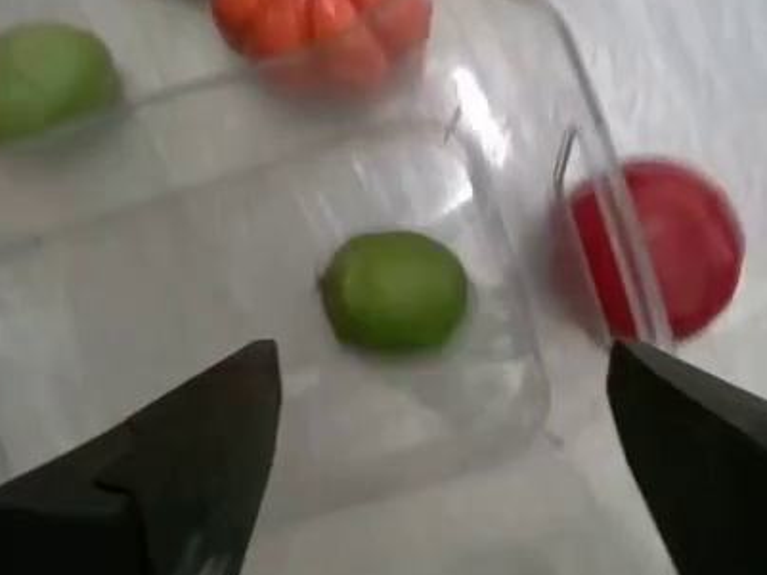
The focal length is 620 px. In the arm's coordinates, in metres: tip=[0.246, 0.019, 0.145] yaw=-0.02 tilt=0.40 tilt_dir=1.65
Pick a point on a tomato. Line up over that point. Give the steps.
Tomato: pixel (683, 211)
Spot straight below the gripper: (431, 328)
Gap right in the picture ≈ 0.081 m
Gap up in the picture ≈ 0.040 m
Picture right, in the arm's axes = (cos(yaw), sin(yaw)) = (cos(-0.02), sin(-0.02)) = (1.000, -0.020)
Picture up, in the arm's axes = (-sin(yaw), cos(yaw)) = (0.020, 1.000)
Move = gap right * picture right + gap up * picture up = 0.081 * (1.000, -0.020) + 0.040 * (0.020, 1.000) = (0.082, 0.038) m
Goal = tip + move = (0.246, 0.019) + (0.082, 0.038) = (0.328, 0.057) m
Distance to move = sqrt(0.082^2 + 0.038^2) = 0.090 m
Already lined up (within 0.02 m)? 0.090 >= 0.02, so no
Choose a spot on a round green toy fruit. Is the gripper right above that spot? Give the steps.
Round green toy fruit: pixel (394, 281)
Spot straight below the gripper: (431, 328)
Gap right in the picture ≈ -0.012 m
Gap up in the picture ≈ 0.017 m
Picture right, in the arm's axes = (cos(yaw), sin(yaw)) = (cos(-0.02), sin(-0.02)) = (1.000, -0.020)
Picture up, in the arm's axes = (-sin(yaw), cos(yaw)) = (0.020, 1.000)
Move = gap right * picture right + gap up * picture up = -0.012 * (1.000, -0.020) + 0.017 * (0.020, 1.000) = (-0.012, 0.017) m
Goal = tip + move = (0.246, 0.019) + (-0.012, 0.017) = (0.234, 0.036) m
Distance to move = sqrt((-0.012)^2 + 0.017^2) = 0.021 m
Lined up (within 0.02 m)? 0.021 >= 0.02, so no
